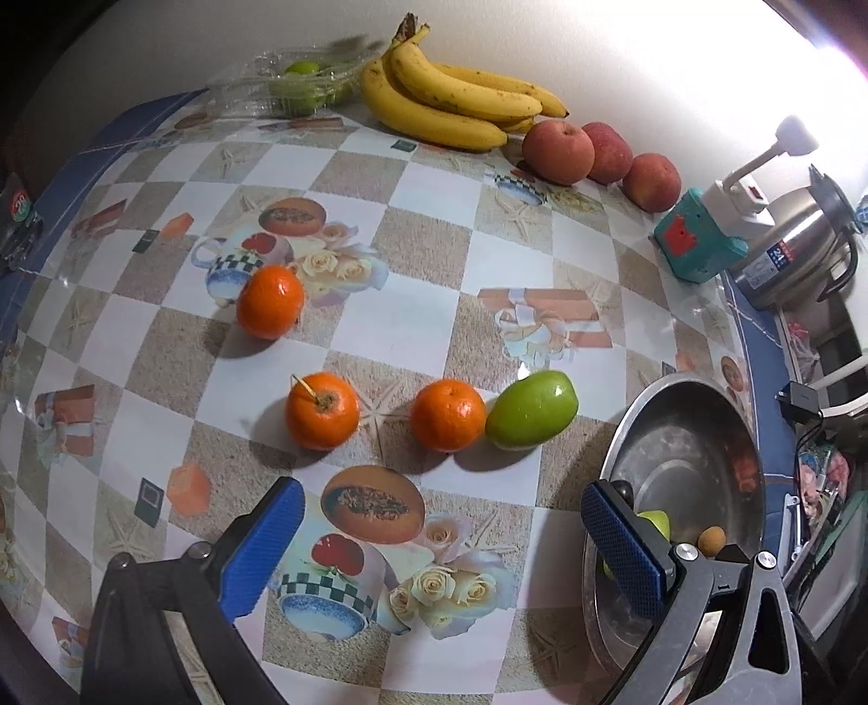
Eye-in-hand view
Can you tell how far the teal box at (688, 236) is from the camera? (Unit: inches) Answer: Roughly 10.0 inches.
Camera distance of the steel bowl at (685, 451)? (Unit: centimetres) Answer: Depth: 21.5 centimetres.
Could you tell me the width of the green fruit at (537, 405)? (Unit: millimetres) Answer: Around 35 millimetres across.
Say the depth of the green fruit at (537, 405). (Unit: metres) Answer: About 0.162 metres from the camera.
